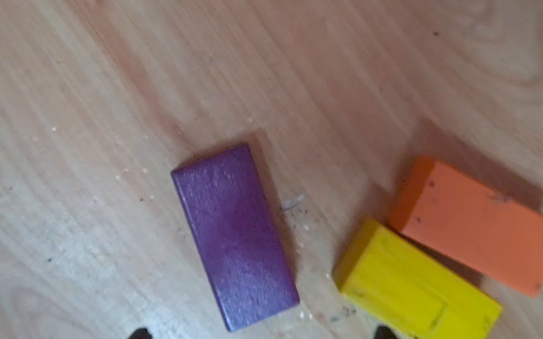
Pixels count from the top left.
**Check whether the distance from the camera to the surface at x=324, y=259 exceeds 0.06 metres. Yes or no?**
yes

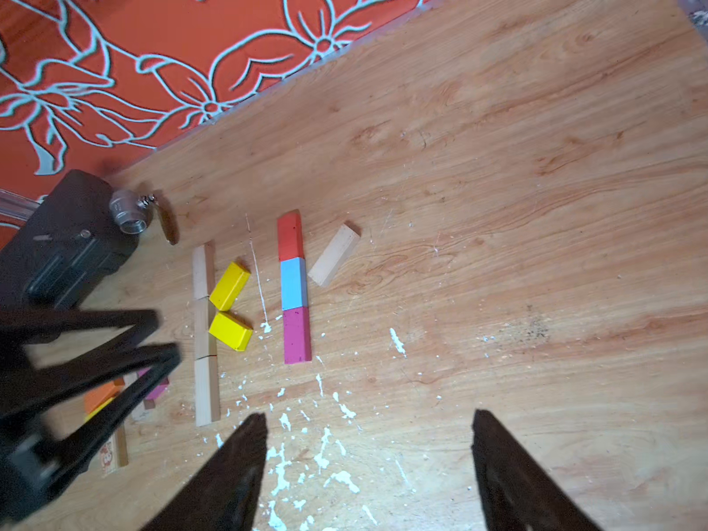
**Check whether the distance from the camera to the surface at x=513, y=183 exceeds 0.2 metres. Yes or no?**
yes

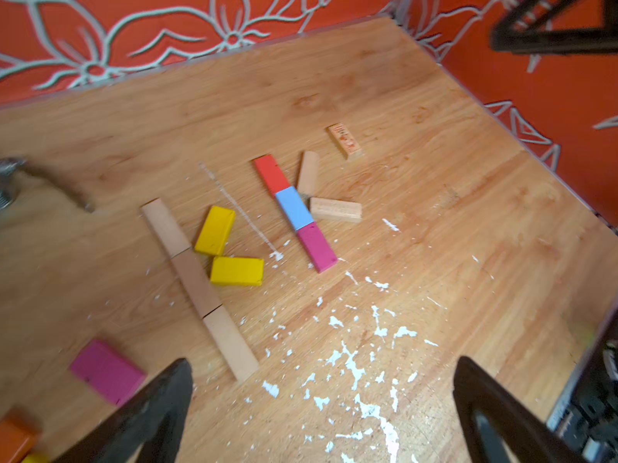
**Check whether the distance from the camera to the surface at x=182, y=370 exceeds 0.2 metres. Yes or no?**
no

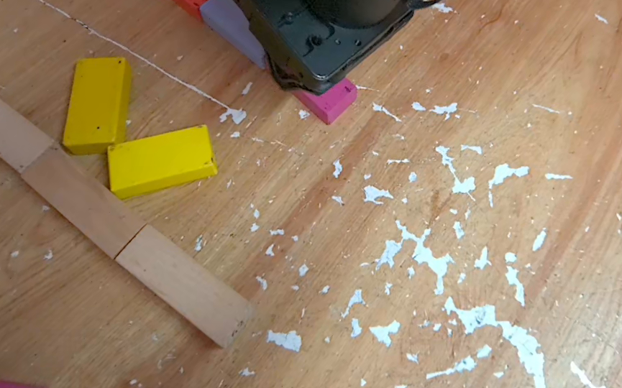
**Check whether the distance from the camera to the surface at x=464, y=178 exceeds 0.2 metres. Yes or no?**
yes

